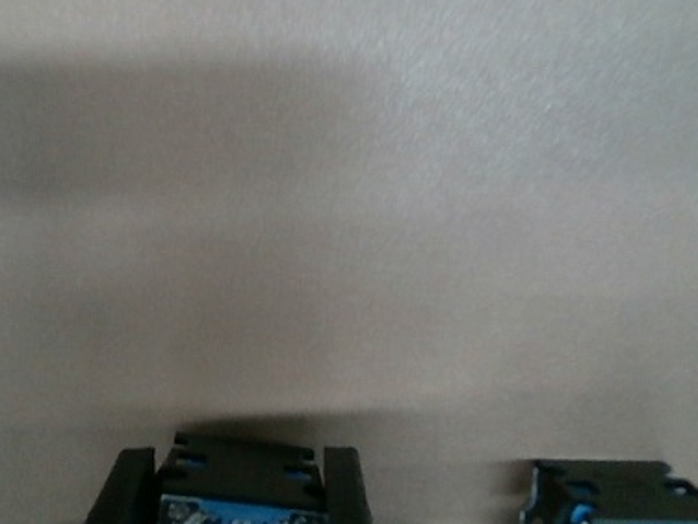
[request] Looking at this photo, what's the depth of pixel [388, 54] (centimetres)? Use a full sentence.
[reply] In this image, the depth of pixel [388, 54] is roughly 15.4 centimeters.
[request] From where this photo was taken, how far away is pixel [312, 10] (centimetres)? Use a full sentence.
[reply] Relative to the camera, pixel [312, 10] sits at a depth of 15.0 centimeters.
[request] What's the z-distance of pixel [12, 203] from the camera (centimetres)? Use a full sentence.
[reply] The distance from the camera to pixel [12, 203] is 15.1 centimeters.
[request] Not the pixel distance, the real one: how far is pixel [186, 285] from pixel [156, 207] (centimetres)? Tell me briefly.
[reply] Straight-line distance, pixel [186, 285] to pixel [156, 207]: 1.9 centimeters.
